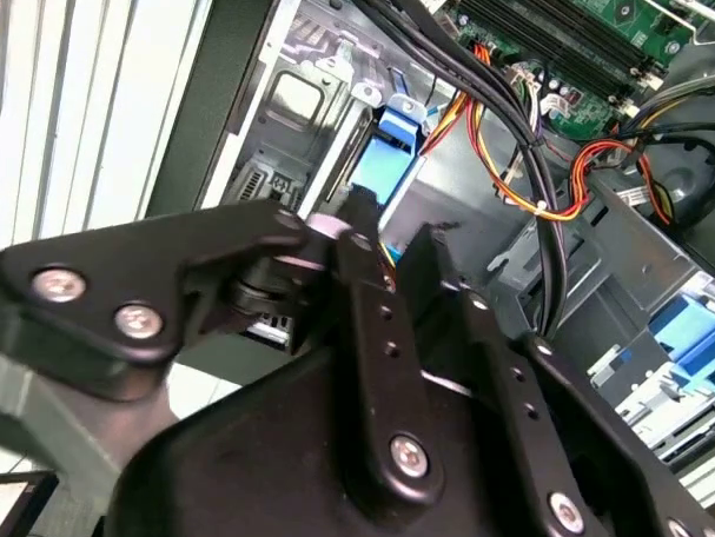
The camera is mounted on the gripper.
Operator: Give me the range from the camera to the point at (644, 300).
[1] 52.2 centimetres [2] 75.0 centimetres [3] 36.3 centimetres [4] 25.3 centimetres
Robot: 4
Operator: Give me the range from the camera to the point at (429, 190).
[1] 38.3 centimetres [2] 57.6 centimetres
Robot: 1
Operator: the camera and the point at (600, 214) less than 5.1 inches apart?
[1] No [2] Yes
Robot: 1
